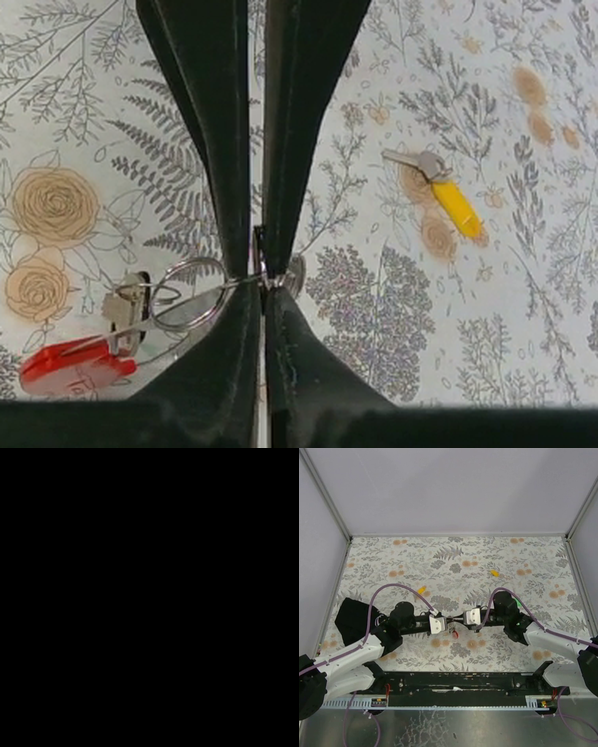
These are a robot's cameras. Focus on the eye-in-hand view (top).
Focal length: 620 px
Q1. From where this photo was taken, how far away is the spot at (302, 224)?
A1. 35.0 cm

Q2. How much distance separates the camera from the spot at (164, 426)?
A2. 3.7 cm

Q3. Where along the depth axis is the spot at (349, 397), counting from the camera?
A3. 8.1 cm

Q4. Let me know the depth of the spot at (316, 80).
A4. 11.8 cm

Q5. Is the spot at (562, 179) nearer the camera than the spot at (98, 295), or is it the reverse?
A5. the spot at (98, 295)

